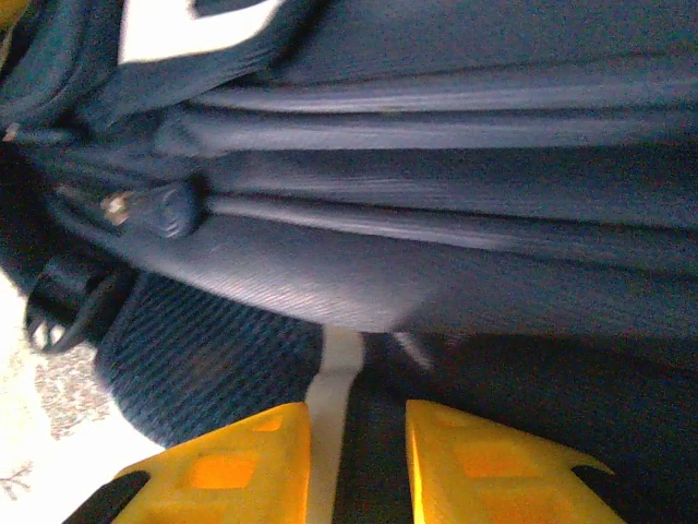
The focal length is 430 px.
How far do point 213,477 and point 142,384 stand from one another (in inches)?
2.38

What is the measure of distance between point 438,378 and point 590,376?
2.9 cm

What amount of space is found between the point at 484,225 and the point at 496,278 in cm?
1.1

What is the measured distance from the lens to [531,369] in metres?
0.08

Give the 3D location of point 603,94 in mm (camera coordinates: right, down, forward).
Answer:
(40, -27, 67)

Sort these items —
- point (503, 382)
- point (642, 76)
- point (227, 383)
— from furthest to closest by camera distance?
point (227, 383) → point (503, 382) → point (642, 76)

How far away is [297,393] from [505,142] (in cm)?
7.6

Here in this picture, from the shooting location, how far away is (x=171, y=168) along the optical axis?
12.4cm

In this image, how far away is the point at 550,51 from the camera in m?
0.07

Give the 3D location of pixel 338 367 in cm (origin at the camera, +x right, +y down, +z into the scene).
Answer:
(-0.3, 2.6, 10.6)

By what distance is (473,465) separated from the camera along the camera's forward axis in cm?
7.0

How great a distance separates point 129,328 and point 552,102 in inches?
4.93

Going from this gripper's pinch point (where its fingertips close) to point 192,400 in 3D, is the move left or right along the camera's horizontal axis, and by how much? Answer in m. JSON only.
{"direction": "left", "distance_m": 0.044}

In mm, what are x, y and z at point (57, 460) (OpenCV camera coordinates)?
(-159, 107, 226)

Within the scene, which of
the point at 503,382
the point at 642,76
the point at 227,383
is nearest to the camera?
the point at 642,76

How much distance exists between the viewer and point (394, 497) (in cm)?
8.7

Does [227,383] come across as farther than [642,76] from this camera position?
Yes

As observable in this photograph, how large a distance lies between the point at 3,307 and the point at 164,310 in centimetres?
21.9

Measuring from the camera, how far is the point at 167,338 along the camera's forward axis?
124mm

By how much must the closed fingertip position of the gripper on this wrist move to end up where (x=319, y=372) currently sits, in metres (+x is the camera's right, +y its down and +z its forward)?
(-0.010, -0.007, 0.016)

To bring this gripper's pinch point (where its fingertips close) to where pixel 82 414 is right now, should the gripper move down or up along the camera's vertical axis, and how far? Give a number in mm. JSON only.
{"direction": "down", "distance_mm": 43}

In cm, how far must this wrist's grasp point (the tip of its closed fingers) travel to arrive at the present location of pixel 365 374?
1.2

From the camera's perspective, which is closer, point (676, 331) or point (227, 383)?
point (676, 331)

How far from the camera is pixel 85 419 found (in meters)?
0.22

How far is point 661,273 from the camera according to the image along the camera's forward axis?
2.73 inches

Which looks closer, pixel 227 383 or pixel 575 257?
pixel 575 257

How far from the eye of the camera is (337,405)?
9.8cm
